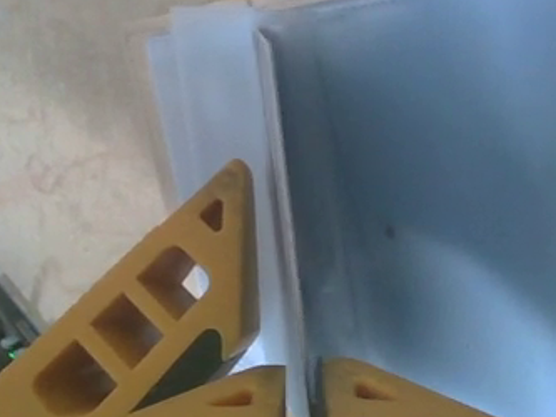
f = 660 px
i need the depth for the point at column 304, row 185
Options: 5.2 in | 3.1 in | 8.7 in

5.2 in

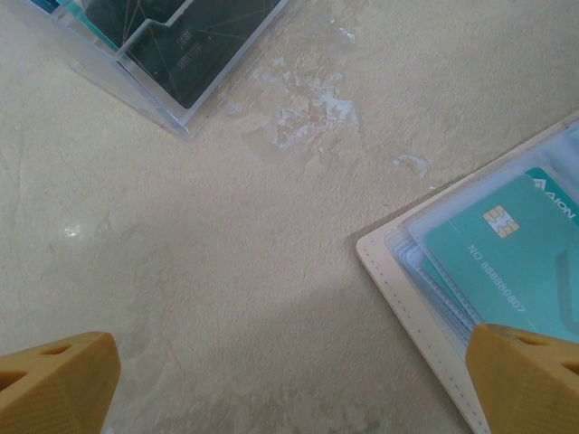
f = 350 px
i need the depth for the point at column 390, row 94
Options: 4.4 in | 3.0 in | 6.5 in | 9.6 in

6.5 in

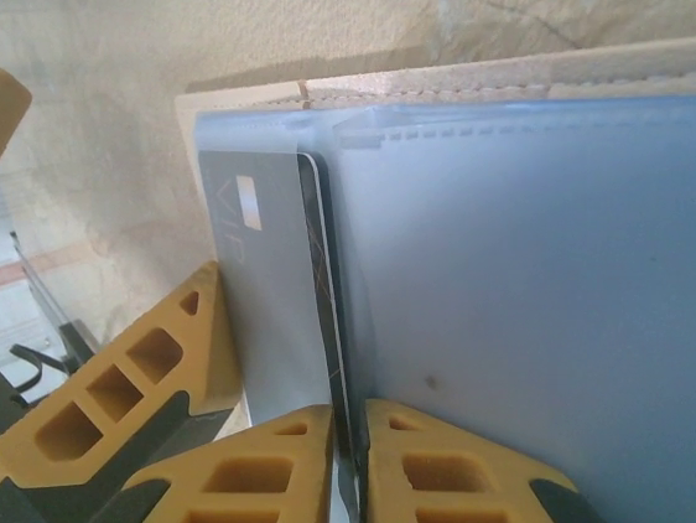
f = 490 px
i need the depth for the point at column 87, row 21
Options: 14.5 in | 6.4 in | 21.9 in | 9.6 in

6.4 in

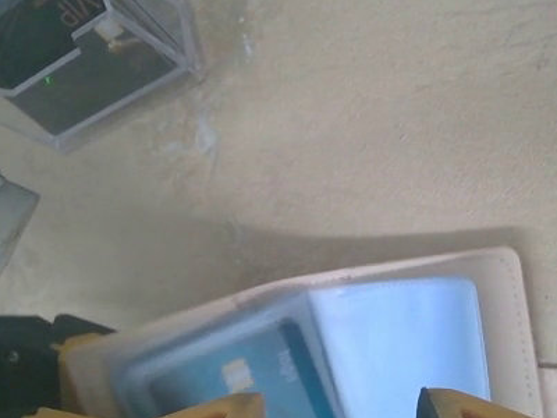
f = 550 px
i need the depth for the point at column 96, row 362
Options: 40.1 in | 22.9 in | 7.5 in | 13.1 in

7.5 in

